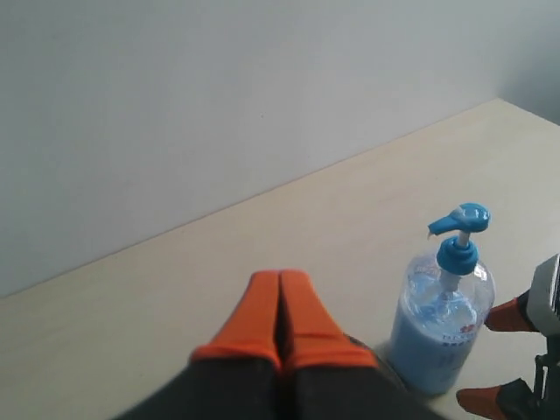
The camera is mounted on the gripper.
Please give distance of the surface at (304, 227) from the surface at (483, 133). Answer in mm. Leave out the unit. 483
Assess if the surface at (483, 133) is at a larger distance from the camera than the surface at (122, 381). (yes/no) Yes
Of the two, the surface at (14, 315) and the surface at (325, 83), which one is farther back? surface at (325, 83)
I want to know how far the surface at (456, 168) is from the camera. Answer in mm. Leave out the unit. 851
Compute the depth of the surface at (304, 227) in camera coordinates. Answer in mm. Leave out the unit. 744
What's the z-distance of the surface at (351, 330) from the camera? Answer in mm. Leave out the unit. 587
How distant is the surface at (325, 83) from the surface at (351, 330)? Answer in mm. Leave out the unit. 407
